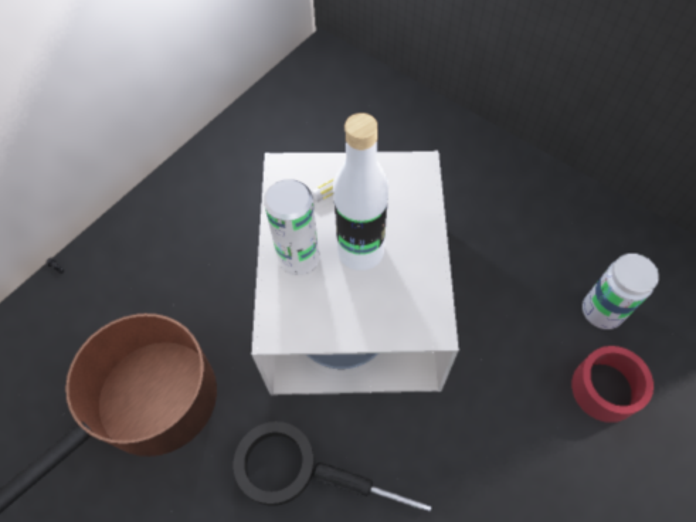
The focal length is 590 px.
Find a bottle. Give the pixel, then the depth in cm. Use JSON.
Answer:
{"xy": [360, 197], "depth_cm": 61.7}

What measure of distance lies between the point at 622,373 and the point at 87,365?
2.452 feet

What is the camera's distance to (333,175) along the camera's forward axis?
0.820 m

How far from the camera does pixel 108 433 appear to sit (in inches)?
32.08

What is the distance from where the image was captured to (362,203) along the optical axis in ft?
2.041

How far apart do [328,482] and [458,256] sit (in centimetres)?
40.1

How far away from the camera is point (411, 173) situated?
81.9cm

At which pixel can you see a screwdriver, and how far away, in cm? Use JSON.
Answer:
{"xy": [357, 484], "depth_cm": 75.8}

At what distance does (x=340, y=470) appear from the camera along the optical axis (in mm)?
772

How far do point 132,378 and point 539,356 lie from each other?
58.8cm

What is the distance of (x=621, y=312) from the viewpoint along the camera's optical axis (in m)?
0.820

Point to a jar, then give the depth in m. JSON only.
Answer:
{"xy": [620, 291], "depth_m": 0.786}

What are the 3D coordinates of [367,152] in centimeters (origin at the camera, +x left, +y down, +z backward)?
(-2.0, -10.4, -57.3)

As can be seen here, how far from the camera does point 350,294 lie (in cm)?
73.1

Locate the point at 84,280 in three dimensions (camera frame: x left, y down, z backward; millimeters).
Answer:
(406, 30, -935)

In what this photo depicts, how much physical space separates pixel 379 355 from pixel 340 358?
0.185 feet

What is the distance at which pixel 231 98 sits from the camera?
1149mm

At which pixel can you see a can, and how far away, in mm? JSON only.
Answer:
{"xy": [292, 226], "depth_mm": 642}
